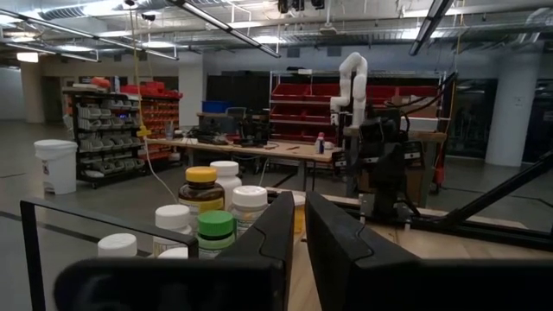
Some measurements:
What depth would a depth sensor at the camera report for point (378, 63)? Use metres.
5.00 metres
Using depth, how far is point (460, 127) from point (200, 27)? Use metres.
4.90 metres
How far is point (421, 12) from me, looking through this camera? Use metres.
3.85 metres
Camera distance of point (460, 127)? Use metres.
4.93 metres
How much distance separates the camera from point (459, 61)? Use metres.
4.89 metres
Tell me how far it is between point (459, 61) and point (510, 46). Use metres.
0.76 metres
